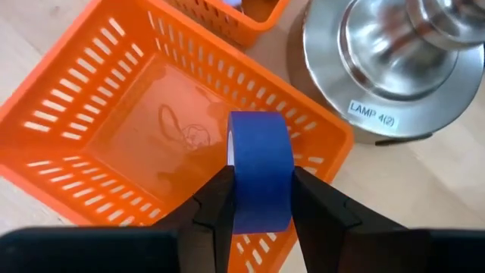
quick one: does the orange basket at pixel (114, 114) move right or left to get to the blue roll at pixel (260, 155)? right
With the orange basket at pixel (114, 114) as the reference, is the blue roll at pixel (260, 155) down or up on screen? down
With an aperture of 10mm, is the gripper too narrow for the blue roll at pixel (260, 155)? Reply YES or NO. YES.
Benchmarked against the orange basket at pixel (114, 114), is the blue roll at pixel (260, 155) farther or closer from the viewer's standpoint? closer
